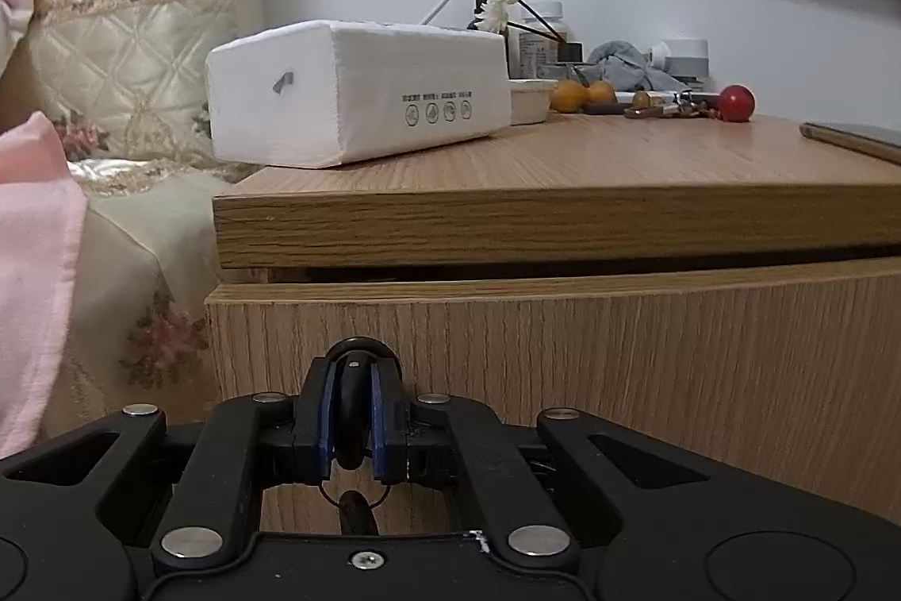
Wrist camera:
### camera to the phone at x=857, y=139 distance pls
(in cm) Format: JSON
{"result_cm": 23.4}

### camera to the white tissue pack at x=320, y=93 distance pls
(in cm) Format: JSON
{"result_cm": 22.5}

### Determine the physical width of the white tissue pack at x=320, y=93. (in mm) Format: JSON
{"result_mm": 54}

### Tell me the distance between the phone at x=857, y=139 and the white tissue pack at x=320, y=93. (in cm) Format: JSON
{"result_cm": 27.9}

